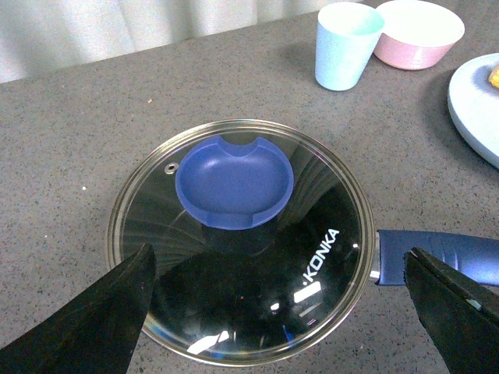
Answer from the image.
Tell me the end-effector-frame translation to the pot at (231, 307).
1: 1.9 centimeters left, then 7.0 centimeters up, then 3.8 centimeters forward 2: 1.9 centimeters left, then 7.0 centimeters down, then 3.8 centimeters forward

2

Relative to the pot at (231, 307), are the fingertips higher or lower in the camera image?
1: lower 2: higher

2

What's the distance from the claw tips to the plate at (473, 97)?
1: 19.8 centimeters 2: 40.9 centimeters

2

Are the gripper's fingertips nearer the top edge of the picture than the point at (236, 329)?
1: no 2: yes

2

